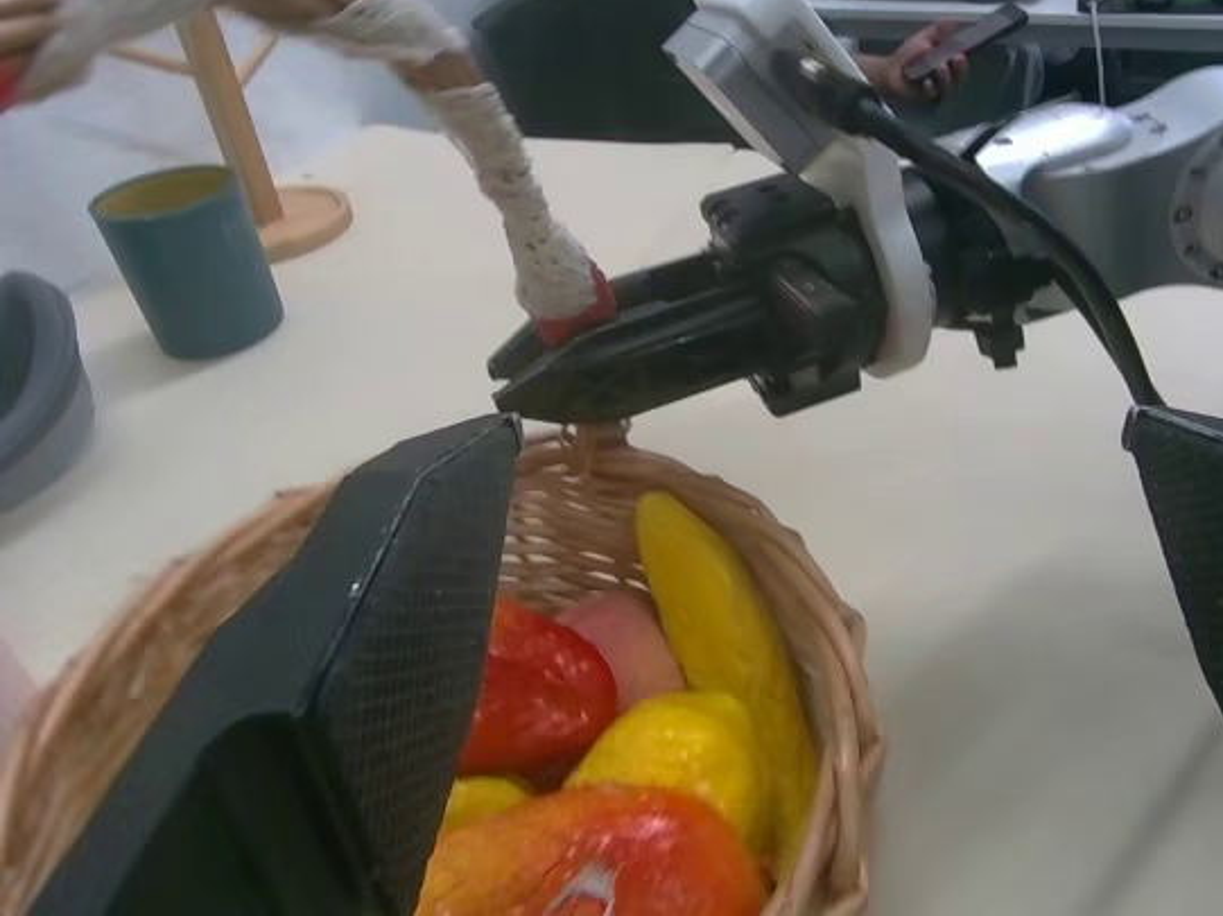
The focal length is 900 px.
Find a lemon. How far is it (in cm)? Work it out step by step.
Location: (686, 745)
Edges: (612, 728), (766, 782)
Size in the image = √((766 - 612)² + (782 - 728)²) = 163 px
True size ≈ 4.3 cm
Depth = focal length · true size / size in the image = 900 · 4.3 / 163 = 23.7 cm
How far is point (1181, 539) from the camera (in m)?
0.092
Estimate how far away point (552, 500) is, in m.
0.309
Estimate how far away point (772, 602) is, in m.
0.261
